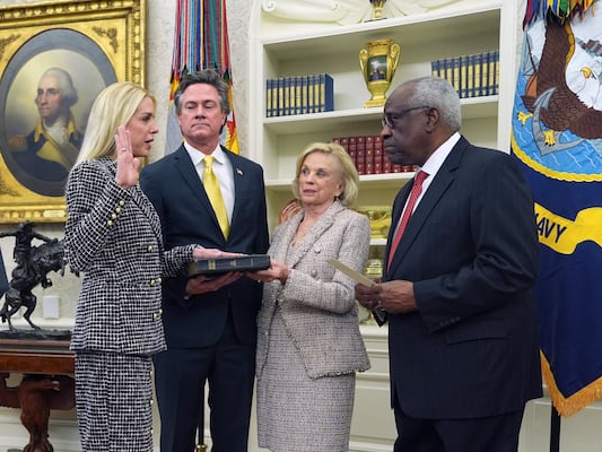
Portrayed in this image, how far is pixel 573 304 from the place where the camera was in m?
2.32

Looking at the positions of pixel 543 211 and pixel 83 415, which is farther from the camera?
pixel 543 211

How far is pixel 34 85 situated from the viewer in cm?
386

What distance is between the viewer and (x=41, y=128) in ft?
12.7

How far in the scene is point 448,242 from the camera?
1663mm

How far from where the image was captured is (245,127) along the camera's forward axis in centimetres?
358

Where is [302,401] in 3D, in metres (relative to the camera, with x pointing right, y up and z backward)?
(0.00, -0.60, -2.08)

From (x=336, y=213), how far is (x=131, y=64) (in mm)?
2057

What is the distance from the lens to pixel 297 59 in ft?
11.5

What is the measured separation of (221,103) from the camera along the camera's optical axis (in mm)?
2269

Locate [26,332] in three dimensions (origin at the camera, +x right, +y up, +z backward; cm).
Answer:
(-151, -59, -334)

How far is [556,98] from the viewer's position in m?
2.37

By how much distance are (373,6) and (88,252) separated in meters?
2.15

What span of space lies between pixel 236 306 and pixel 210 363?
21cm

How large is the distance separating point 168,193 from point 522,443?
214 cm

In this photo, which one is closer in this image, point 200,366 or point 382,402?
point 200,366

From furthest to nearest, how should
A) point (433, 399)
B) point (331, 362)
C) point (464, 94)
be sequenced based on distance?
1. point (464, 94)
2. point (331, 362)
3. point (433, 399)

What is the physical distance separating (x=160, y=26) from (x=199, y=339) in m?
2.34

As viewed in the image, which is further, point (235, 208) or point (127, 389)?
point (235, 208)

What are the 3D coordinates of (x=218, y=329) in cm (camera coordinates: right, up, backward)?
(-28, -35, -208)

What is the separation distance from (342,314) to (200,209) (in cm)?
62

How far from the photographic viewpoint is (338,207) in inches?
90.2

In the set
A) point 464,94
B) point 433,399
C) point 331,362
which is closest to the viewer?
point 433,399
